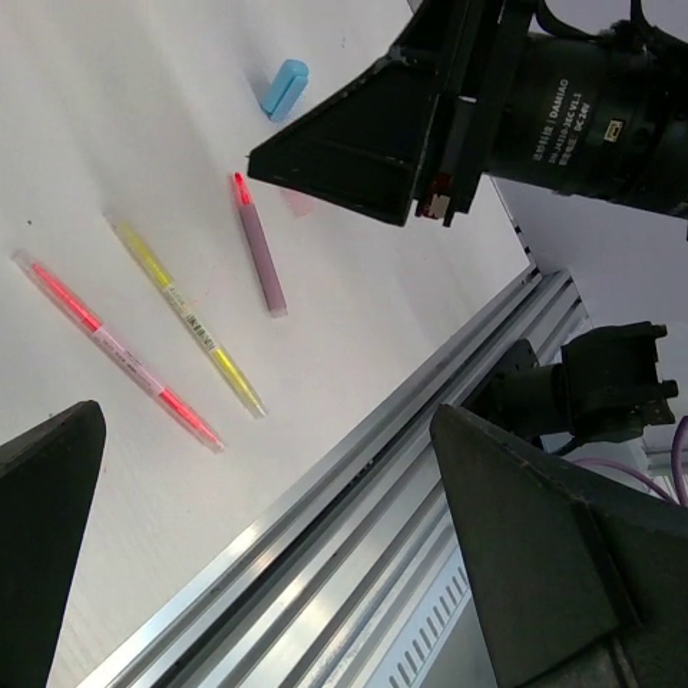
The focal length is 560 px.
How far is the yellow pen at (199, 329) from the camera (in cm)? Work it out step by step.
True span: about 14.5 cm
Opposite edges: (119, 222), (263, 414)
Span in the image = sqrt((263 - 119)^2 + (414 - 222)^2) = 240 px
Distance = focal length * true span / span in the image = 560 * 14.5 / 240 = 33.8 cm
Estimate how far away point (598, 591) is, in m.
0.078
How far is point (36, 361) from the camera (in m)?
0.274
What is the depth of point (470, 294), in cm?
57.1
